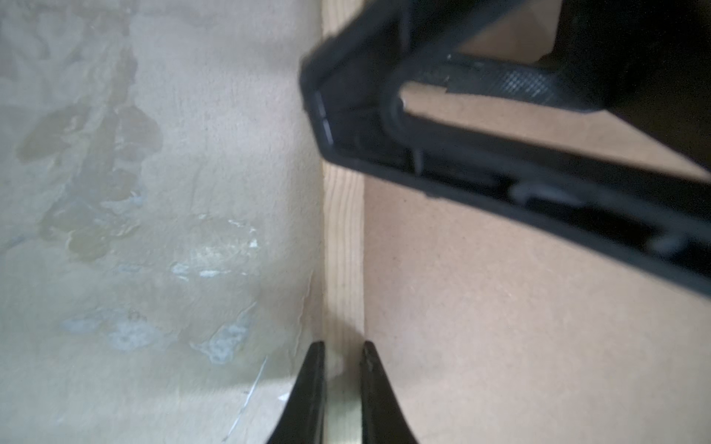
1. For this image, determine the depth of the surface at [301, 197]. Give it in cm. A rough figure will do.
10 centimeters
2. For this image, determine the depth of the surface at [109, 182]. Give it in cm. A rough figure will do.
9 centimeters
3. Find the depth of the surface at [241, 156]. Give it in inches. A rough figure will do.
4 inches
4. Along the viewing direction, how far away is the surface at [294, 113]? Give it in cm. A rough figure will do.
10 centimeters
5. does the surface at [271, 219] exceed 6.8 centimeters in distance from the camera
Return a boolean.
true
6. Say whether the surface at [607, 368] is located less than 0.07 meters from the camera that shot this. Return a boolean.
false
